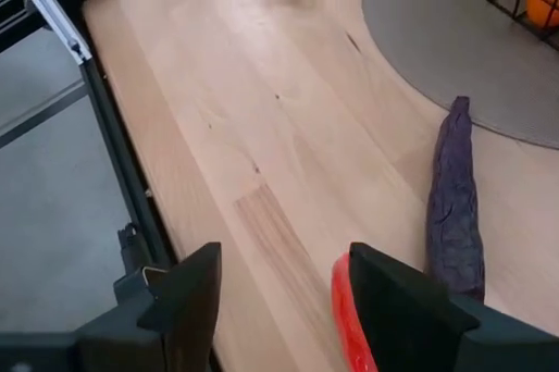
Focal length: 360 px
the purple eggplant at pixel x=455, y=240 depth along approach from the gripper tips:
10 centimeters
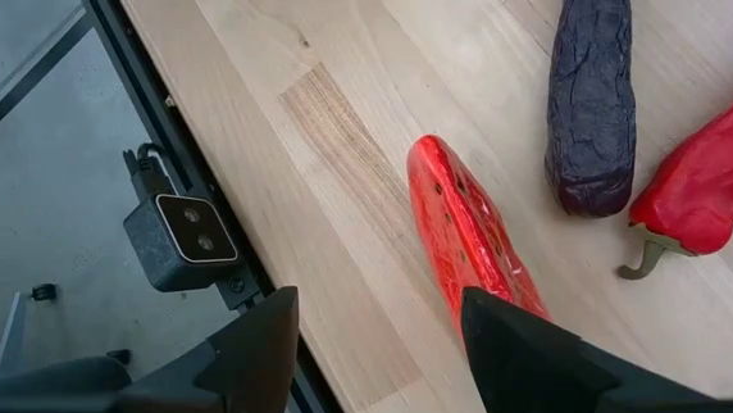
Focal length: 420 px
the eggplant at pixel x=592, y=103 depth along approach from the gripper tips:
8 centimeters
